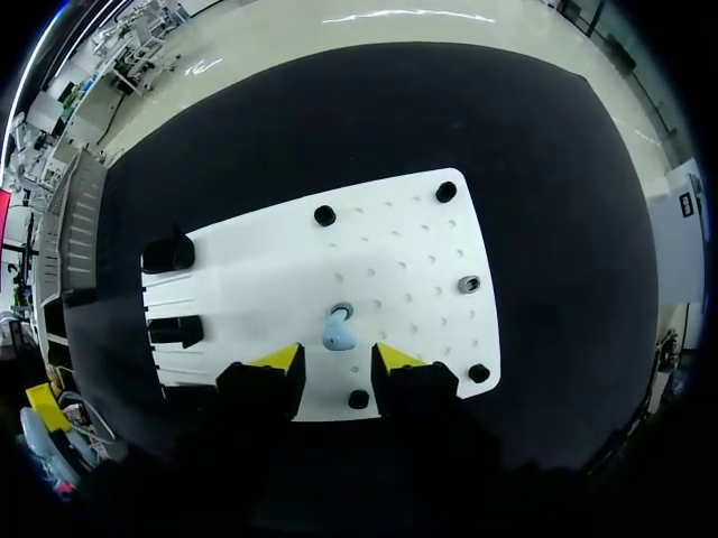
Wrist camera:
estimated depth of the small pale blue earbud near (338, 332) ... 11.5 centimeters
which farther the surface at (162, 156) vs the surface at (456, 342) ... The surface at (162, 156)
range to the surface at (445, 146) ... 15.2 centimeters
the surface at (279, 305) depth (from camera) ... 15.1 centimeters
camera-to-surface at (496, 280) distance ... 13.6 centimeters
